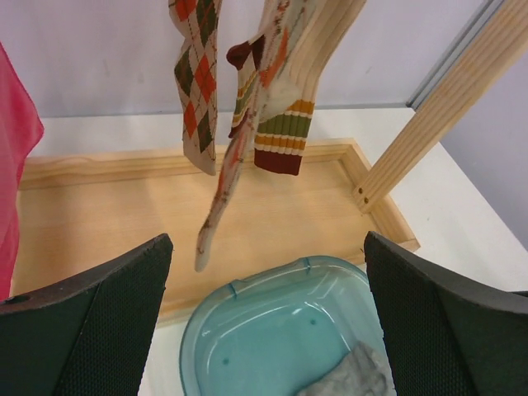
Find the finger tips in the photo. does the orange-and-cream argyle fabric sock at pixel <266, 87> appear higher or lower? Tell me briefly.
In the photo, the orange-and-cream argyle fabric sock at pixel <266, 87> appears higher than the finger tips.
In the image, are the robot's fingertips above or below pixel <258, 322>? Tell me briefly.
In the image, the robot's fingertips are above pixel <258, 322>.
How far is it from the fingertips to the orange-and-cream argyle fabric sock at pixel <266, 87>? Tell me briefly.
My estimate: 10.4 cm.
